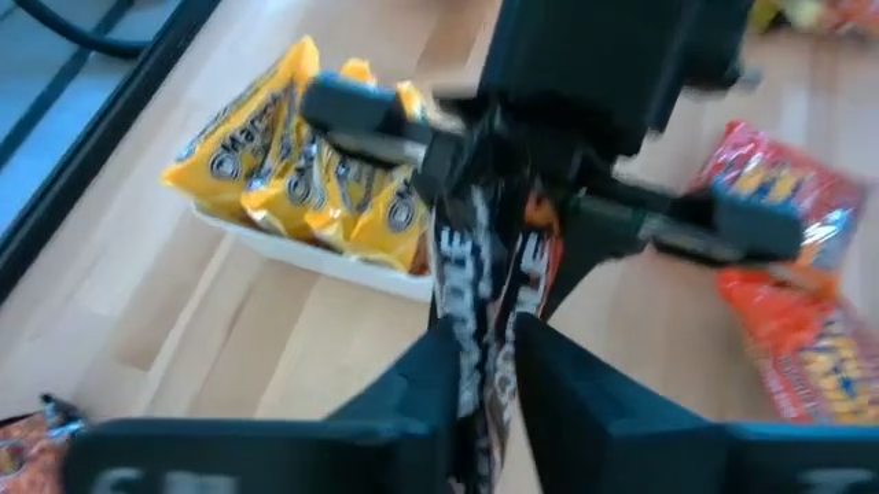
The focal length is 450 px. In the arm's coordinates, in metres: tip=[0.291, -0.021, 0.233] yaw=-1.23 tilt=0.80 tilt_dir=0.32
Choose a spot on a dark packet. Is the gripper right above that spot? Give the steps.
Dark packet: at (484, 297)
Going straight down, the gripper lands at: (451, 419)
Gap right in the image ≈ -0.001 m
Gap up in the image ≈ 0.007 m
Image right, in the arm's axes = (cos(yaw), sin(yaw)) = (cos(-1.23), sin(-1.23)) = (0.334, -0.942)
Image up, in the arm's axes = (-sin(yaw), cos(yaw)) = (0.942, 0.334)
Move = gap right × image right + gap up × image up = -0.001 × (0.334, -0.942) + 0.007 × (0.942, 0.334) = (0.006, 0.003) m
Goal = tip + move = (0.291, -0.021) + (0.006, 0.003) = (0.297, -0.018) m
Length of the move = √(0.006² + 0.003²) = 0.007 m
Lined up (within 0.02 m)? 0.007 < 0.02, so yes
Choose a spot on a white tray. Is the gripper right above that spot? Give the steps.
White tray: at (323, 258)
Going straight down, the gripper lands at: (451, 419)
Gap right in the image ≈ -0.092 m
Gap up in the image ≈ 0.100 m
Image right, in the arm's axes = (cos(yaw), sin(yaw)) = (cos(-1.23), sin(-1.23)) = (0.334, -0.942)
Image up, in the arm's axes = (-sin(yaw), cos(yaw)) = (0.942, 0.334)
Move = gap right × image right + gap up × image up = -0.092 × (0.334, -0.942) + 0.100 × (0.942, 0.334) = (0.063, 0.120) m
Goal = tip + move = (0.291, -0.021) + (0.063, 0.120) = (0.354, 0.099) m
Length of the move = √(0.063² + 0.120²) = 0.136 m
Lined up (within 0.02 m)? 0.136 ≥ 0.02, so no
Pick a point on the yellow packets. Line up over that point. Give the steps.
Yellow packets: at (297, 179)
Going straight down, the gripper lands at: (451, 419)
Gap right in the image ≈ -0.103 m
Gap up in the image ≈ 0.137 m
Image right, in the arm's axes = (cos(yaw), sin(yaw)) = (cos(-1.23), sin(-1.23)) = (0.334, -0.942)
Image up, in the arm's axes = (-sin(yaw), cos(yaw)) = (0.942, 0.334)
Move = gap right × image right + gap up × image up = -0.103 × (0.334, -0.942) + 0.137 × (0.942, 0.334) = (0.095, 0.143) m
Goal = tip + move = (0.291, -0.021) + (0.095, 0.143) = (0.386, 0.122) m
Length of the move = √(0.095² + 0.143²) = 0.172 m
Lined up already (within 0.02 m)? 0.172 ≥ 0.02, so no
